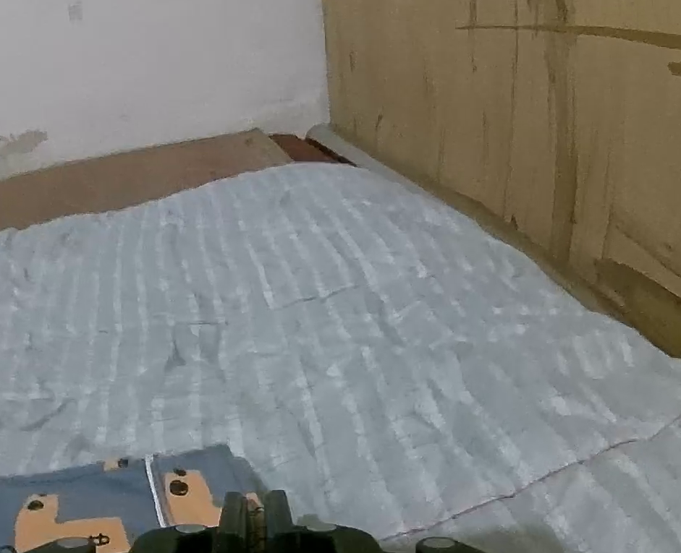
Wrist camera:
The distance from the camera to pixel (566, 275) is 0.54 m.
The distance from the camera to pixel (368, 437) is 0.22 m.
The distance from the camera to pixel (229, 67) is 1.27 m.
The distance from the camera to pixel (623, 311) is 0.46 m.
The distance from the camera to pixel (215, 312) is 0.35 m.
